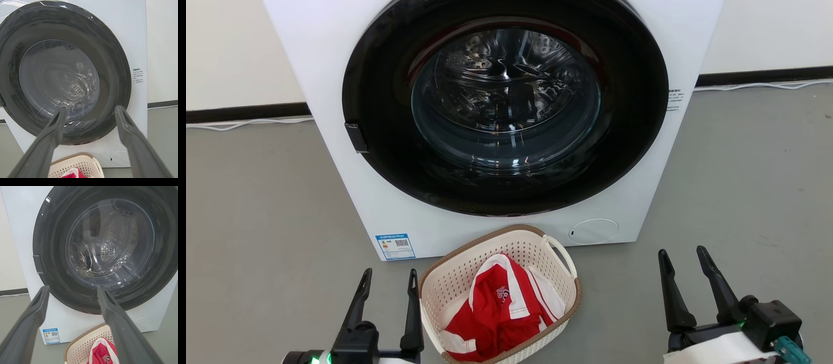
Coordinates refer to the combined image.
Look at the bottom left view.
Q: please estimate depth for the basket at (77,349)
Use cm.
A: 50.4 centimetres.
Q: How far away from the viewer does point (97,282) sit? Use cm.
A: 49.1 centimetres.
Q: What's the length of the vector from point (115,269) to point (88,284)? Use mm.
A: 121 millimetres.
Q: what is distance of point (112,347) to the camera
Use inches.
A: 20.6 inches.
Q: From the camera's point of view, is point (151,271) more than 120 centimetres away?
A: No.
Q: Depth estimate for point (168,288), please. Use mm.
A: 571 millimetres.
